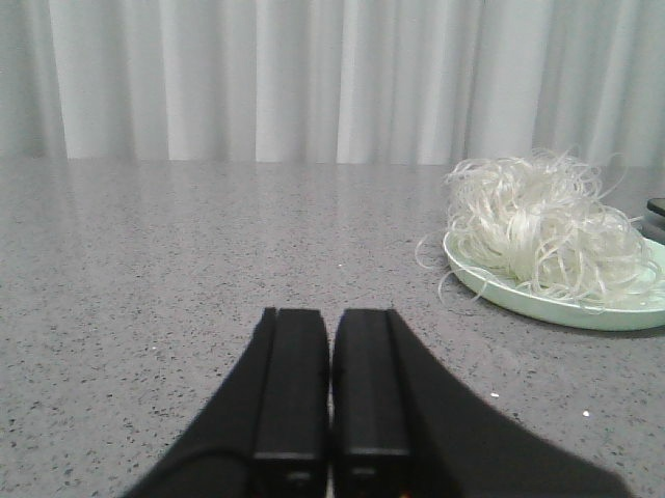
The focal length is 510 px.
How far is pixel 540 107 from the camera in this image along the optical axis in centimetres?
78.9

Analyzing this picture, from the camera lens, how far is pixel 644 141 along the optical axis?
2.676 ft

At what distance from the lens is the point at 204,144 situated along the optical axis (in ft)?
2.577

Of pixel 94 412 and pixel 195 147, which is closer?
pixel 94 412

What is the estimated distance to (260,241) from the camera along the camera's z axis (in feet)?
1.553

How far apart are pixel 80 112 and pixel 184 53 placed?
0.591 feet

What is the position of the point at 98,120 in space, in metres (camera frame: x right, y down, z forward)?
(-0.351, -0.157, 0.766)

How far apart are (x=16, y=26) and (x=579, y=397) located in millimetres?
823

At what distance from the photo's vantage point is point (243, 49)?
738mm

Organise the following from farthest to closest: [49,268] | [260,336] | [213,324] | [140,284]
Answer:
[49,268] → [140,284] → [213,324] → [260,336]

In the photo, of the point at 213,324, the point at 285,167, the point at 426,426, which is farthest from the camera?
the point at 285,167

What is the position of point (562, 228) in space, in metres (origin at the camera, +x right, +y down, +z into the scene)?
(0.157, 0.002, 0.351)

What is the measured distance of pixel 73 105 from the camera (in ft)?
2.463

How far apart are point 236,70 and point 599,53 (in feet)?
1.770

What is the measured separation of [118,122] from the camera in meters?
0.772

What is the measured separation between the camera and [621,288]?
1.081ft

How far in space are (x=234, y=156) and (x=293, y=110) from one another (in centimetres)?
11.8

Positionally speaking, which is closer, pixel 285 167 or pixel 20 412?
pixel 20 412

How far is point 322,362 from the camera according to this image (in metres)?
0.095

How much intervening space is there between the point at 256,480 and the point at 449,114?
76.6 cm

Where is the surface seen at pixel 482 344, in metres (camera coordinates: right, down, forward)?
(0.091, 0.073, 0.312)

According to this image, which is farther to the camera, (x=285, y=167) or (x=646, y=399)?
(x=285, y=167)

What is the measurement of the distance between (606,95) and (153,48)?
0.675 meters
